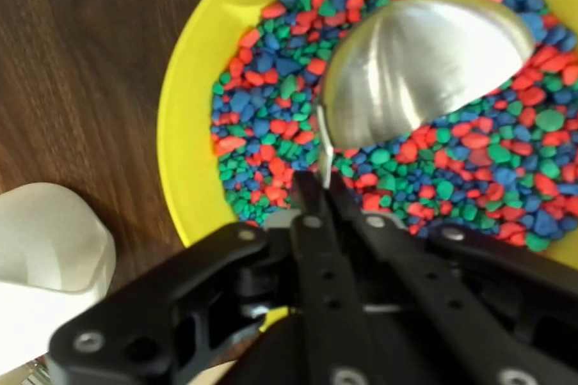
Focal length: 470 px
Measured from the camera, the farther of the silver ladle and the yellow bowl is the yellow bowl.
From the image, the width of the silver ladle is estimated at 3.5 centimeters.
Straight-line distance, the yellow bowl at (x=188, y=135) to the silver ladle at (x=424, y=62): 10.5 centimeters.
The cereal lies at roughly 18.9 centimeters from the camera.
